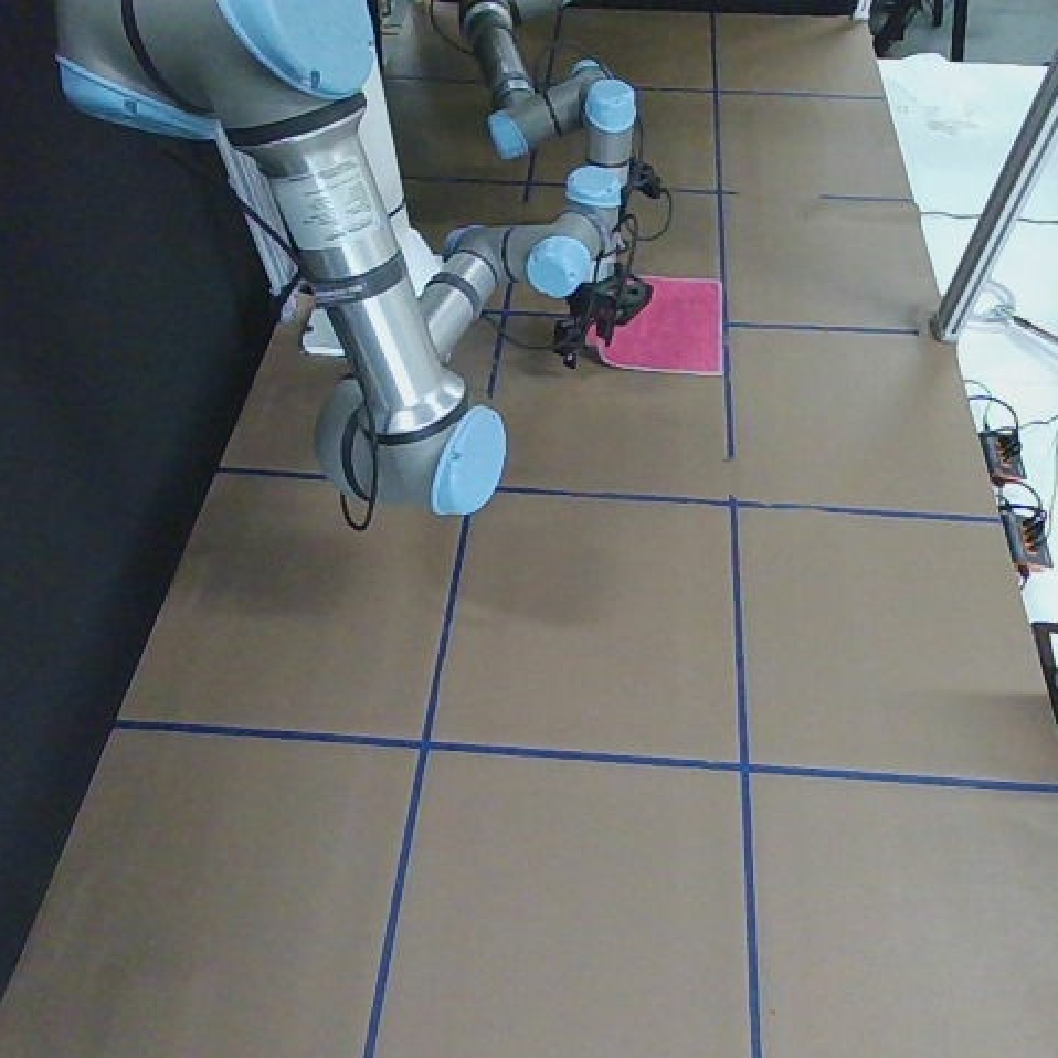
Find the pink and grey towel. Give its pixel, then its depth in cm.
(679, 328), 144.8 cm
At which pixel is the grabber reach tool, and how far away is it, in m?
(992, 303), 1.627 m
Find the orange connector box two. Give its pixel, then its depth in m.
(1023, 524), 1.293 m
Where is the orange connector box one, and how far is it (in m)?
(1003, 451), 1.370 m
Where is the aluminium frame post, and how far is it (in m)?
(988, 241), 1.263 m
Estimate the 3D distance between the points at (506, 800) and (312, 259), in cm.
64.7
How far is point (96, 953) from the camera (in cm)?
88.9
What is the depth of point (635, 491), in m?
1.249
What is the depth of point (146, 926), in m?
0.905
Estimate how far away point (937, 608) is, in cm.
112.9
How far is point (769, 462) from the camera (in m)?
1.281
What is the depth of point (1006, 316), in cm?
162.7
